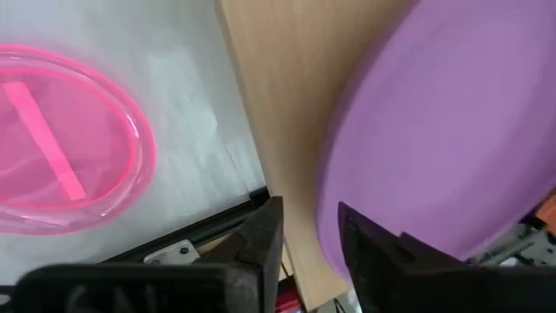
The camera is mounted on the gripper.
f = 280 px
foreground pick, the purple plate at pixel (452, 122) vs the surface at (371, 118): the surface at (371, 118)
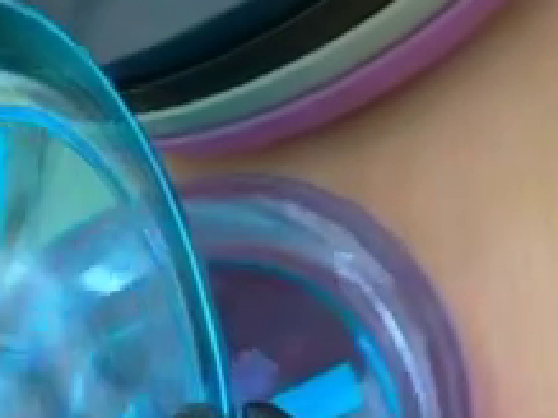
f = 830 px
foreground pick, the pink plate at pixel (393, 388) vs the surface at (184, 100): the pink plate at pixel (393, 388)
